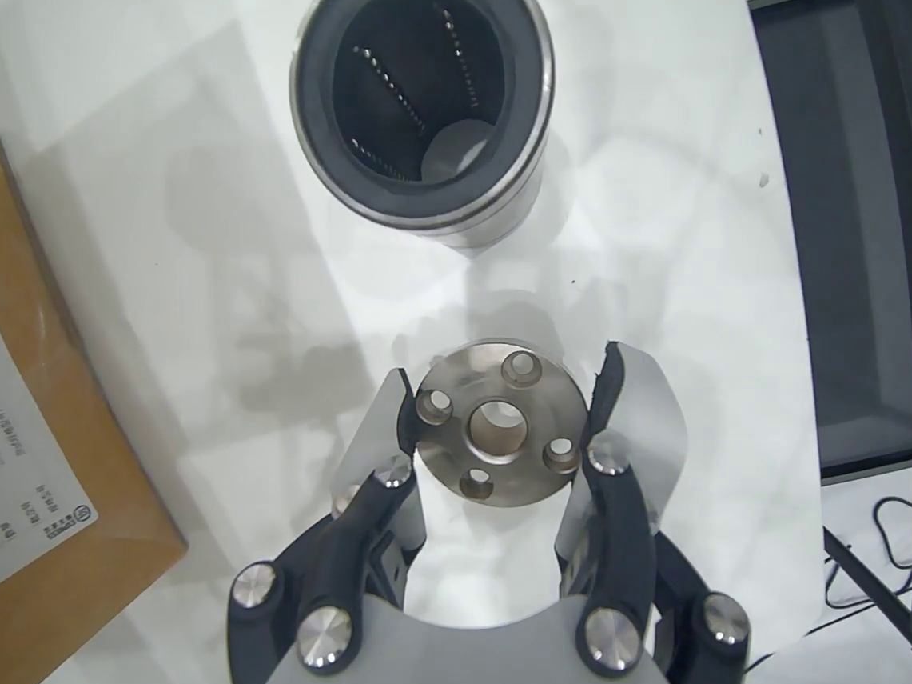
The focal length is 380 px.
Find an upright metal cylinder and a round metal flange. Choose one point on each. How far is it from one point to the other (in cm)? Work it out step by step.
Upright metal cylinder: at (424, 102), depth ≈ 10.8 cm
Round metal flange: at (493, 422), depth ≈ 11.6 cm
Gap in the image plane ≈ 9.6 cm
Depth gap = 11.6 - 10.8 = 0.8 cm
Total distance = sqrt(gap in the image plane^2 + depth gap^2) = sqrt(9.6^2 + 0.8^2) = 9.6 cm
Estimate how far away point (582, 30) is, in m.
0.117
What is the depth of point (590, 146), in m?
0.127
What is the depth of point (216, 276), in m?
0.158
